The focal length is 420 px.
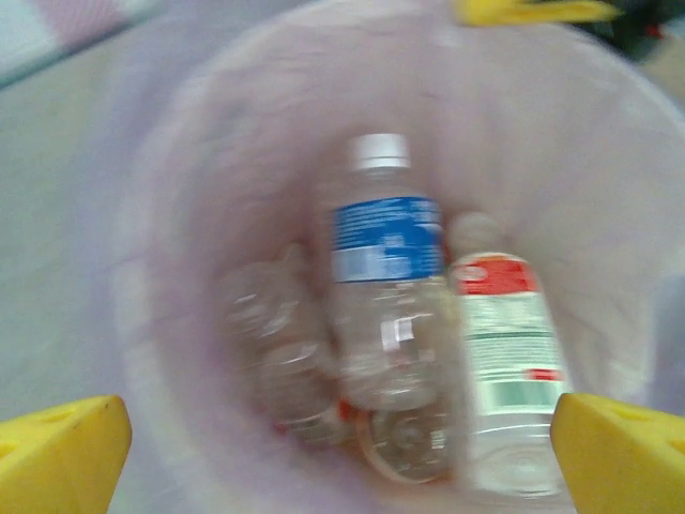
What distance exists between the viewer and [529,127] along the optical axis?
23.4cm

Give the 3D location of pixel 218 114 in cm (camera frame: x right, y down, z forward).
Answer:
(-5.0, -6.1, 17.7)

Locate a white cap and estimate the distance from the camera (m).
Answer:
(381, 152), 0.241 m

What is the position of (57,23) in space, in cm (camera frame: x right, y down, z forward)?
(-32.6, -27.5, 48.5)

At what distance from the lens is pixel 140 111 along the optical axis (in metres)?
0.493

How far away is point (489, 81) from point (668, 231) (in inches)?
4.80

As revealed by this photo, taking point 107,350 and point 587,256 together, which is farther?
point 107,350

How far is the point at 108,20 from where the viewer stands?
0.524m

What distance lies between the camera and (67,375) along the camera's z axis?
397 millimetres

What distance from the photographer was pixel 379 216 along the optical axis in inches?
9.22

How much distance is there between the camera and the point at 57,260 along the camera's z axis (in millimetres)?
428

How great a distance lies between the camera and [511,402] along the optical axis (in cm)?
19.0

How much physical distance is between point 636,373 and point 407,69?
203 mm

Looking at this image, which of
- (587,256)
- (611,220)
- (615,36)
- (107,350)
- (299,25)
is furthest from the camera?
(107,350)

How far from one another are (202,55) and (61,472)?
0.556m

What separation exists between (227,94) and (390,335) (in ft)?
0.468

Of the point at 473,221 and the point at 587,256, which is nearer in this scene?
the point at 587,256

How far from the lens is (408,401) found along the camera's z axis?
224mm
